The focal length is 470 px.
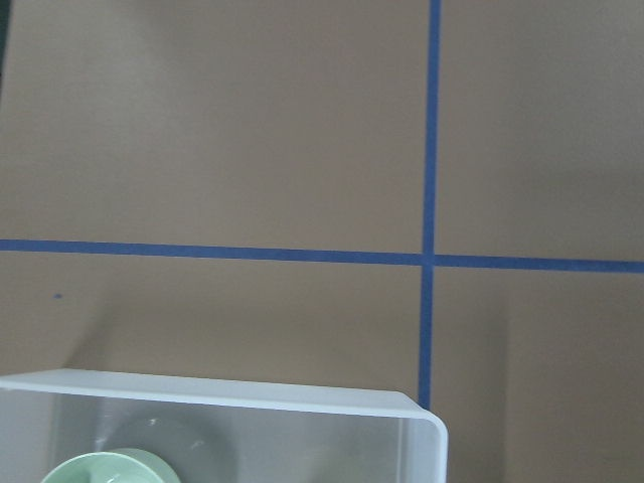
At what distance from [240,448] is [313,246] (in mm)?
178

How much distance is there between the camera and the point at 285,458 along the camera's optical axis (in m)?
0.383

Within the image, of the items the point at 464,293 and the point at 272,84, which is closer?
the point at 464,293

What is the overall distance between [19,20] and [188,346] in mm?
352

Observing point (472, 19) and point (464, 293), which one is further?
point (472, 19)

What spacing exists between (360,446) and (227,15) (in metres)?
0.396

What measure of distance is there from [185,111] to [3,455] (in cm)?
33.3

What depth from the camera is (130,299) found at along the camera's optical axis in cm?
40.7

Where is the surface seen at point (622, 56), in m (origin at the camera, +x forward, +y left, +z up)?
(0.403, -0.260, 0.162)

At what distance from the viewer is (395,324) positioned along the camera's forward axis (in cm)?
39.1

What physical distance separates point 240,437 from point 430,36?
382mm

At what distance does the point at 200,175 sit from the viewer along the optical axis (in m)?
0.415

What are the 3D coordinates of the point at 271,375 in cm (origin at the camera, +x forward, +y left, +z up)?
(39.3, 4.3, -11.0)

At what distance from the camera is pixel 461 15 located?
416 millimetres

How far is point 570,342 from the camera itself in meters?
0.381

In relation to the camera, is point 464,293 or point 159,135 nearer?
point 464,293

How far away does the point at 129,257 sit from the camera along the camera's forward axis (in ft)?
1.348

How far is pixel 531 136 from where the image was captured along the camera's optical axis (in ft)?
1.314

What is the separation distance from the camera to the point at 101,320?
40.6cm

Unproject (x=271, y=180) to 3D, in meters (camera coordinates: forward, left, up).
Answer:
(0.411, 0.045, 0.056)

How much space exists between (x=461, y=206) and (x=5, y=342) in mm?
414
